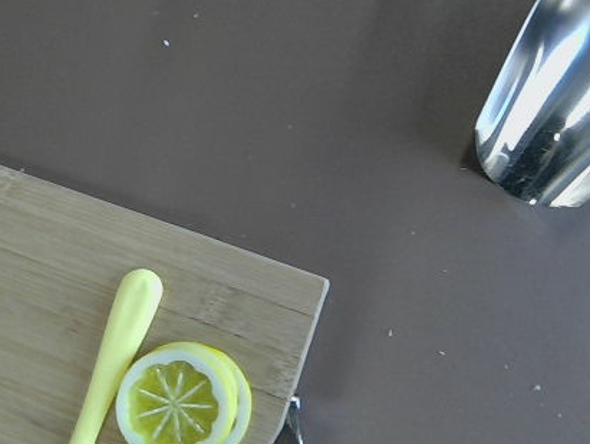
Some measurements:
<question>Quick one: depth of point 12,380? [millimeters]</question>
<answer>363 millimeters</answer>
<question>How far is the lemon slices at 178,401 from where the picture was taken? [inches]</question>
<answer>13.4 inches</answer>
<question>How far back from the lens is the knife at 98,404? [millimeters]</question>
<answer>349 millimeters</answer>
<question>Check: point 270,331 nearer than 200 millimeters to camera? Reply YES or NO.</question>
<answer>NO</answer>
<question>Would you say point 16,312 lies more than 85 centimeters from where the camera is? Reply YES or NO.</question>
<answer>NO</answer>
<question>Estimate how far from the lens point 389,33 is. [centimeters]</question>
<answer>36.9 centimeters</answer>
